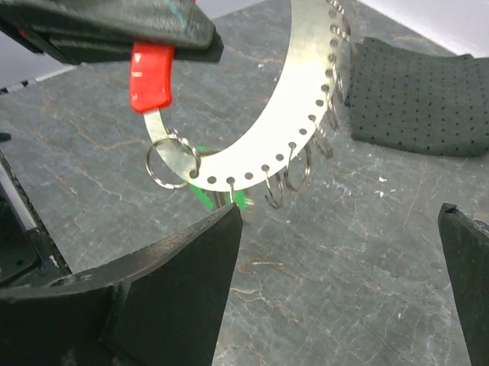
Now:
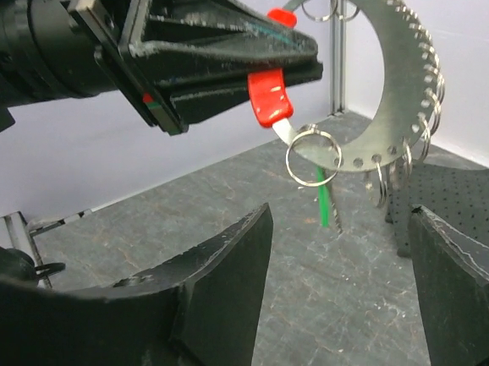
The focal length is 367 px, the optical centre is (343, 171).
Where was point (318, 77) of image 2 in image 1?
moved
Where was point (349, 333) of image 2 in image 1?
[297, 207]
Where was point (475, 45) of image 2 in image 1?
out of view
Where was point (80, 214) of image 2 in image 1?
[24, 83]
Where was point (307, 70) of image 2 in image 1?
moved
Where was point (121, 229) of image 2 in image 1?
[70, 101]
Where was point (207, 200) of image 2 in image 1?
hidden
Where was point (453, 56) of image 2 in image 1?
out of view
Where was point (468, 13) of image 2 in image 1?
out of view
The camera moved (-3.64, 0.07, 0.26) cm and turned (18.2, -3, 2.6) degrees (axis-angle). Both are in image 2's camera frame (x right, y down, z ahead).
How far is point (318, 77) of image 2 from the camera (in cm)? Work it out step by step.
Match in image 1: it moved, so can't triangulate
Depth: about 18.5 cm
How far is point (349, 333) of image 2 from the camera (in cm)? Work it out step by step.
Match in image 1: (297, 207)
Lens distortion: small
Corrected for the turn = (297, 207) rotated by (-18.2, 3, -2.6) degrees = (318, 334)
Disparity in x = 318 - 349 = -31 px
Pixels from centre = 318 - 343 = -25 px
Depth = (focal length * move right - pixels from centre * move ahead) / disparity = (367 * (-3.64) - (-25) * 0.26) / (-31) = (-1335.88 - (-6.5)) / (-31) = -1329.38 / (-31) = 42.9 cm
